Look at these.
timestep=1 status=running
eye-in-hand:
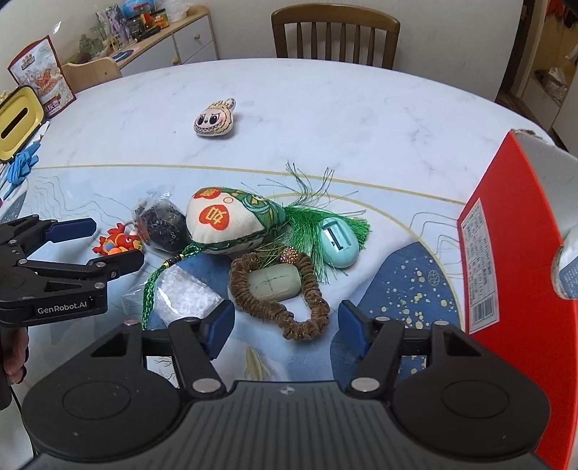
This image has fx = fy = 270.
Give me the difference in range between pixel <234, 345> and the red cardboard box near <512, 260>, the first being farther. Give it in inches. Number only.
2.2
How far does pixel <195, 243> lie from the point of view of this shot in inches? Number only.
7.1
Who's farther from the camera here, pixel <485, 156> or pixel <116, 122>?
pixel <116, 122>
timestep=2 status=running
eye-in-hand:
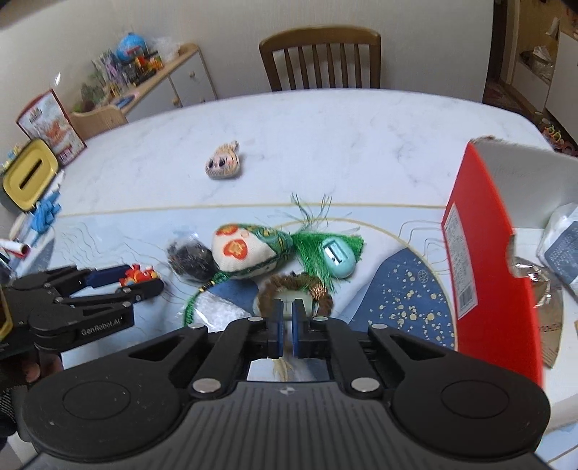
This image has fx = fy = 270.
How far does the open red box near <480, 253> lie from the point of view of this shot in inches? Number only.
6.4
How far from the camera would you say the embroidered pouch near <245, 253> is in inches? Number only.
9.1
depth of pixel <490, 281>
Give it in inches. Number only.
5.7
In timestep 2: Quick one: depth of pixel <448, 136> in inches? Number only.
13.3
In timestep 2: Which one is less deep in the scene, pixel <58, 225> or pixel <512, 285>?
pixel <512, 285>
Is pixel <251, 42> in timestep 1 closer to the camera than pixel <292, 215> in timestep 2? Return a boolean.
false
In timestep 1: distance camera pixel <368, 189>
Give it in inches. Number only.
9.6
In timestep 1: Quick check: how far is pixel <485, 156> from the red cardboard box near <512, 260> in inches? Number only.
8.7
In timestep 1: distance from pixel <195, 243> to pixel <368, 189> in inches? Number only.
6.3
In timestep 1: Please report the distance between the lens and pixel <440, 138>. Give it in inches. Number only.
11.1
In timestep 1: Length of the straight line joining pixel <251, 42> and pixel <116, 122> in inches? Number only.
34.3
